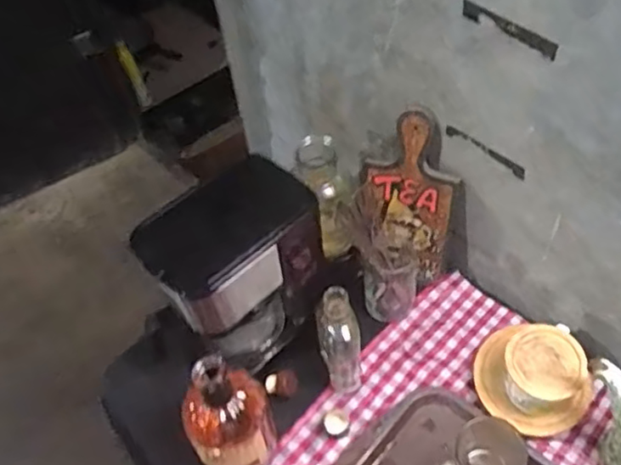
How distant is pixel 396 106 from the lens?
877mm

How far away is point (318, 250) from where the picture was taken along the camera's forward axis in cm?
96.8

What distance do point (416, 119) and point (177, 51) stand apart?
2.05 m

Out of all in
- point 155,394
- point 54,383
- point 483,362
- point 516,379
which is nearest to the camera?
point 516,379

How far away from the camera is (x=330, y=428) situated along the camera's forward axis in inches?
32.01

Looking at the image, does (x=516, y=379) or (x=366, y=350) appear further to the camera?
(x=366, y=350)

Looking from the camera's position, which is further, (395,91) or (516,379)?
(395,91)

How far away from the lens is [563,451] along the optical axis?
0.77 meters

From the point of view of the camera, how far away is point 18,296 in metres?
2.06

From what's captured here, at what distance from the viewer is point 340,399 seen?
0.84 m

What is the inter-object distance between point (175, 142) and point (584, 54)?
7.370ft

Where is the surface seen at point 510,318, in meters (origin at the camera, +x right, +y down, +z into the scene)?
(0.306, 0.132, 0.890)

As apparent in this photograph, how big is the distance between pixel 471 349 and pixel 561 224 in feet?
0.79

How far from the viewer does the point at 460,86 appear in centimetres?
71.8

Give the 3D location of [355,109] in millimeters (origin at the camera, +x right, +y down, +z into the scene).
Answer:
(73, -193, 942)

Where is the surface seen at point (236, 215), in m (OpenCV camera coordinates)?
(-0.085, -0.022, 0.760)

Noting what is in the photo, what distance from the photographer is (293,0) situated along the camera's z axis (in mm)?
905

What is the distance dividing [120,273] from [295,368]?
52.16 inches

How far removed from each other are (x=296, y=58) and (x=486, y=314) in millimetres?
517

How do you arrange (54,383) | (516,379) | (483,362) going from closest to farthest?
1. (516,379)
2. (483,362)
3. (54,383)

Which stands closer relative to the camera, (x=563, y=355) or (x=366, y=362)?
(x=563, y=355)

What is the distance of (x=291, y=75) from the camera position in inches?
41.21

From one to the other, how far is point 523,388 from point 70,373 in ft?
5.33
